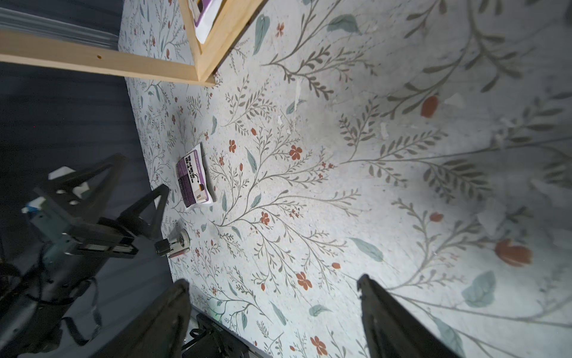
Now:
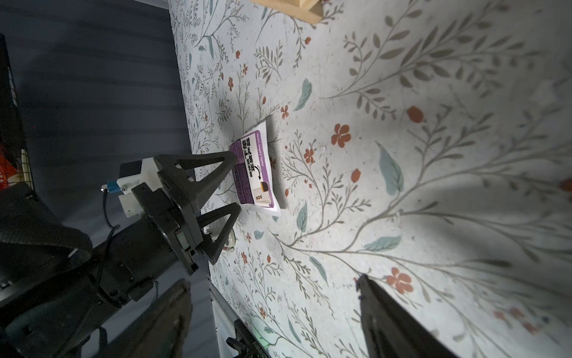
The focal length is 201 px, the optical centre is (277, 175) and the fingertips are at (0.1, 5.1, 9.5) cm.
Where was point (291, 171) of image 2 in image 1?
[214, 173]
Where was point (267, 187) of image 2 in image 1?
[203, 187]
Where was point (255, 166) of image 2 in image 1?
[194, 174]
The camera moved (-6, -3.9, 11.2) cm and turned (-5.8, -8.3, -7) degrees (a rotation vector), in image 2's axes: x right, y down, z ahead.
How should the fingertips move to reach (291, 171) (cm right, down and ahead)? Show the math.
In image 1: (214, 173)
Lens distortion: small
Without the rotation = (214, 173) rotated by (5.8, 8.3, 7) degrees = (246, 147)
Disparity in x = 246 - 291 = -45 px
Pixels from centre = 246 - 277 = -31 px
Depth = (focal length * move right - pixels from centre * move ahead) / disparity = (201 * (-6) - (-31) * 11.2) / (-45) = (-1206 - (-347.2)) / (-45) = -858.8 / (-45) = 19.1 cm
Right of the camera = (x - centre x) * depth / focal length = (291 - 277) * 19.1 / 201 = 1.3 cm
Down from the camera = (y - centre y) * depth / focal length = (171 - 175) * 19.1 / 201 = -0.4 cm
Offset = (right, down, depth) - fingertips = (1.3, -0.4, 19.1) - (0.1, 5.1, 9.5) = (1.2, -5.5, 9.6) cm
Between the fingers? no
